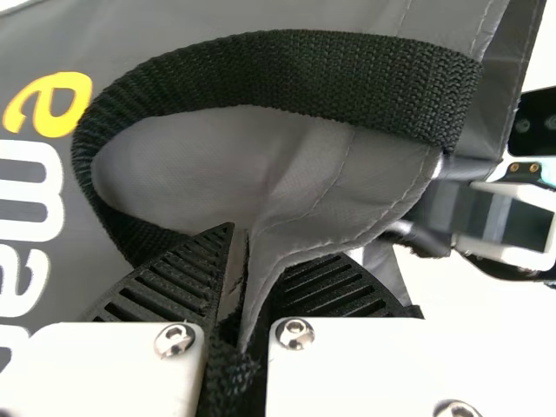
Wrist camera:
Operator: what is distance of the surface at column 317, row 301 to the camera
[cm]
Robot: 9.0cm
Operator: If you stretched a string from the surface at column 122, row 402 straight to the surface at column 317, row 301, how long would it be in cm?
Robot: 5.0cm
Operator: Where along the depth axis is the surface at column 122, row 402, counting from the camera in cm?
Robot: 6.1cm
